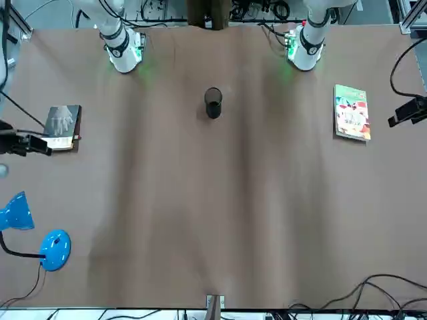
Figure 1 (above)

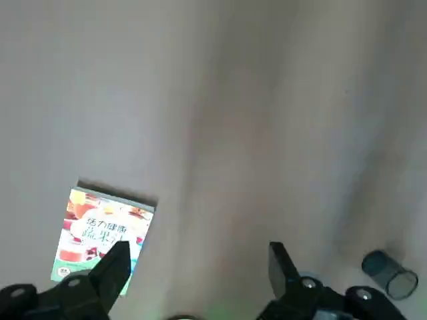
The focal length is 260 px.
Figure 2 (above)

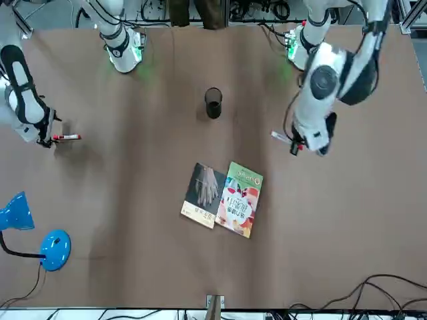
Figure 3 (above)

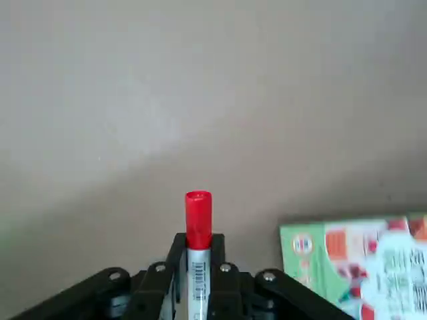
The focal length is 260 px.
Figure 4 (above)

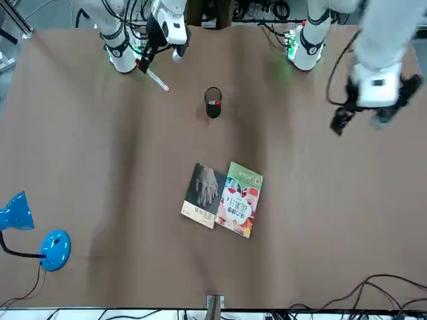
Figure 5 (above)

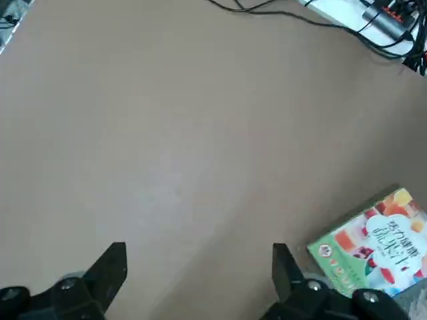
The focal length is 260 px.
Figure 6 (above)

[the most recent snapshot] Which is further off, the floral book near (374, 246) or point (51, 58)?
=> point (51, 58)
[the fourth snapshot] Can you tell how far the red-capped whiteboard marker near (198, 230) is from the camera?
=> 13.7 centimeters
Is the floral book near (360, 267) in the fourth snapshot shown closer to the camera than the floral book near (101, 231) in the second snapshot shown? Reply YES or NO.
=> YES
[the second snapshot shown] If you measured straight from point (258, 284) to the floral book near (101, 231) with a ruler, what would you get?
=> 42.7 centimeters
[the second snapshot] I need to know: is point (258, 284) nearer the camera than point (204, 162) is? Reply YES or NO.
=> NO
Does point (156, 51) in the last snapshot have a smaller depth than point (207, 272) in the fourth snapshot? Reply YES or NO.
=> NO
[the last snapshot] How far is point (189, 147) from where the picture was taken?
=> 61.7 centimeters
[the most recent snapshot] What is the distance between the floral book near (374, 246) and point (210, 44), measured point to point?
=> 58.5 centimeters
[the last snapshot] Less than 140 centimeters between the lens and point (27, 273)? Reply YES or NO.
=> YES
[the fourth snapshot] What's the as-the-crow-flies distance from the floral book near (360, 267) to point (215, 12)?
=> 40.9 centimeters
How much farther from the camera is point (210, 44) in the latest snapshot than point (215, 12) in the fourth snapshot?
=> 25.6 centimeters
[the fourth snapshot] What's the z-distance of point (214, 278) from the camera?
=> 10.4 centimeters
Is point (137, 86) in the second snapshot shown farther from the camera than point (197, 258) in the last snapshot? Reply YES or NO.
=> NO
